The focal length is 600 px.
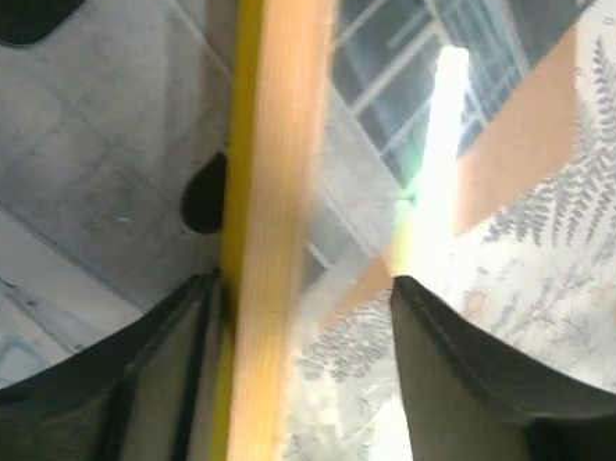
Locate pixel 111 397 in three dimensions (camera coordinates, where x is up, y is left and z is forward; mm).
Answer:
(-20, 23, 72)

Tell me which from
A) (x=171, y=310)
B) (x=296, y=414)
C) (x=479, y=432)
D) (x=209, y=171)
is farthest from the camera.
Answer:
(x=296, y=414)

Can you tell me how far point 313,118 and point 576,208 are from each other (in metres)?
0.170

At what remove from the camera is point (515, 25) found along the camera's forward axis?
0.604ft

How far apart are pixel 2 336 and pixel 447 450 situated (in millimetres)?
94

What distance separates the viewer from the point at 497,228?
0.229 metres

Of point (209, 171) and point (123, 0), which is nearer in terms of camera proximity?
point (123, 0)

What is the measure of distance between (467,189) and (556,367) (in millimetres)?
156

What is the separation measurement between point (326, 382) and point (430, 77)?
0.105 metres

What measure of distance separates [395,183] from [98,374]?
0.115m

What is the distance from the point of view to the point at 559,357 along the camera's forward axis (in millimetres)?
306

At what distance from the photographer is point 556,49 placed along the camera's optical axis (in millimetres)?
202

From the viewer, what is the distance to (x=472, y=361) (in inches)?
3.48

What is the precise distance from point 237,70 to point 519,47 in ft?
0.342

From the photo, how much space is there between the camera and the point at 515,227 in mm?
236

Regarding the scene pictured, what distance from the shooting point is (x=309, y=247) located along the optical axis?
0.551 feet

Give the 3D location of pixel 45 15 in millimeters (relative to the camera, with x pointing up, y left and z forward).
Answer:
(40, 49, 109)

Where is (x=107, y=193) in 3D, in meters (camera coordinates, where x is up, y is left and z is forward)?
(0.008, 0.043, 0.129)

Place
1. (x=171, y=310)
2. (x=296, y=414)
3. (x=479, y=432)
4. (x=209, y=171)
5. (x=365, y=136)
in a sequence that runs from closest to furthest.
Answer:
(x=479, y=432), (x=171, y=310), (x=209, y=171), (x=365, y=136), (x=296, y=414)

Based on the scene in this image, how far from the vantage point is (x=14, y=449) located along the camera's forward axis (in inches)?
1.87

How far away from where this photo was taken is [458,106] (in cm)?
18.2

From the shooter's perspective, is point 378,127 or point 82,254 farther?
point 378,127

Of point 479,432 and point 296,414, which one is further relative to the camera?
point 296,414
